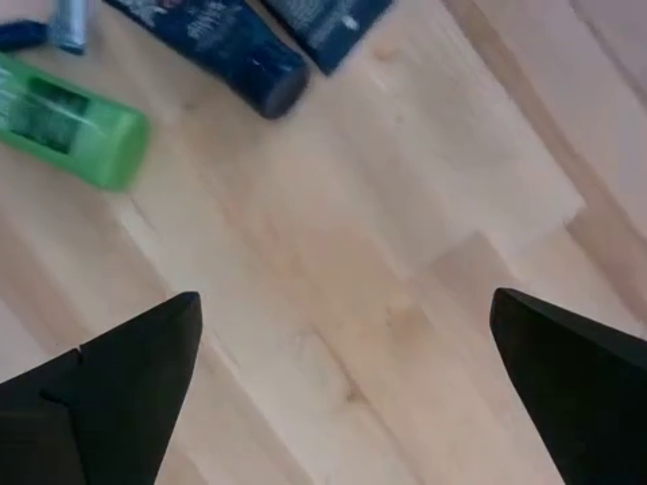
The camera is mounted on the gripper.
The left-right offset of the green bottle with respect to the end effector is 13.1 centimeters to the left.
Counting only the direction the gripper points, the green bottle is ahead of the jaw tips by 9.3 centimeters.
Per the wrist feed, pointing the jaws at the green bottle needs a move up.
